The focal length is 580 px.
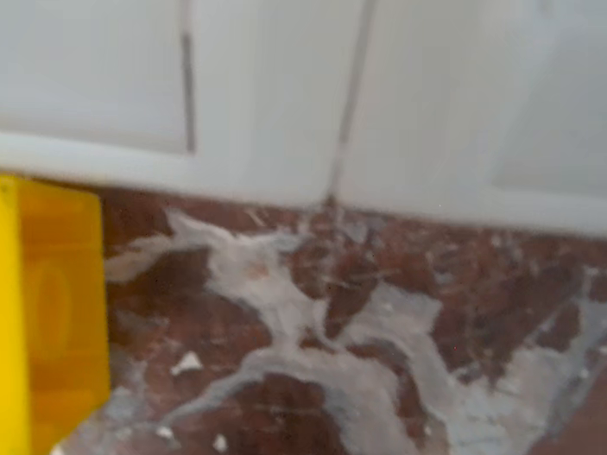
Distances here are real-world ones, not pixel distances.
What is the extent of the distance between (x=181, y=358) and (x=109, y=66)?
52 mm

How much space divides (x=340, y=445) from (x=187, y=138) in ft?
0.19

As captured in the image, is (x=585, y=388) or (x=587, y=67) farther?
(x=585, y=388)

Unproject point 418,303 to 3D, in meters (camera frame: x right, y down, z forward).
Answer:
(0.019, 0.012, 0.098)

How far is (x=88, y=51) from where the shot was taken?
0.06m

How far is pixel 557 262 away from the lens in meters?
0.10

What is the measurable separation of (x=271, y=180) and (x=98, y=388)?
4.7cm

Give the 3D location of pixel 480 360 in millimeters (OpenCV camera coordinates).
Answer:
(30, 21, 98)

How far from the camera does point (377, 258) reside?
0.320 ft

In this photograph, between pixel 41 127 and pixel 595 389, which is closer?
pixel 41 127

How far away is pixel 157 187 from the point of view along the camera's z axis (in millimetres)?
67

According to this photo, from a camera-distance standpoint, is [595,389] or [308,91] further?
[595,389]

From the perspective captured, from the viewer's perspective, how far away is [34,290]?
0.07m

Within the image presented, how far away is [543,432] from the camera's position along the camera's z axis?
9.9 cm

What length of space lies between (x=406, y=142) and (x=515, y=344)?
0.06 meters

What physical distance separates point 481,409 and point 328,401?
2.6 cm

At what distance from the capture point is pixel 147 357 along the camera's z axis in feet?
0.31

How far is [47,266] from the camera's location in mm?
72

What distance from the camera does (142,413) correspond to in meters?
0.10

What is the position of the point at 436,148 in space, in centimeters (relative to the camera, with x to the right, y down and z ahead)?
(1.3, -0.7, 5.8)

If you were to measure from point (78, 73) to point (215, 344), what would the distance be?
0.05 meters
